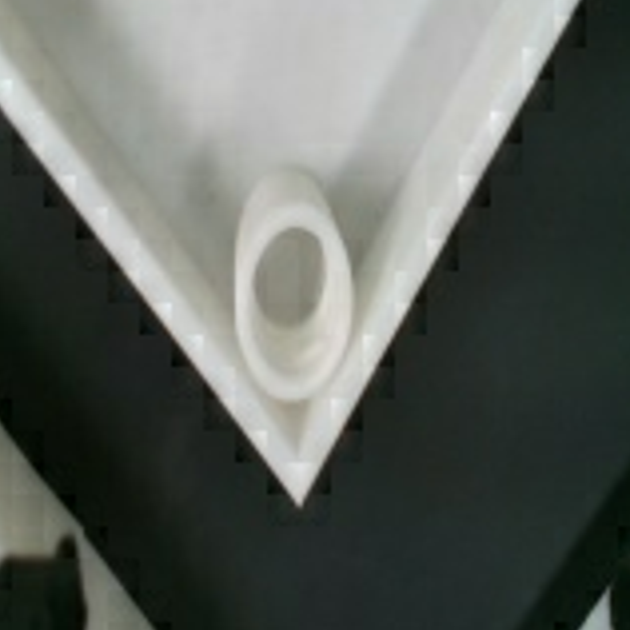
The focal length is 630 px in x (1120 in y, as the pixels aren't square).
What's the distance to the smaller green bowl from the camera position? I can't tell, because I don't see any smaller green bowl.
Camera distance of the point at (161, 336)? 199 mm
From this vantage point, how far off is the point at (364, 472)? 218 mm
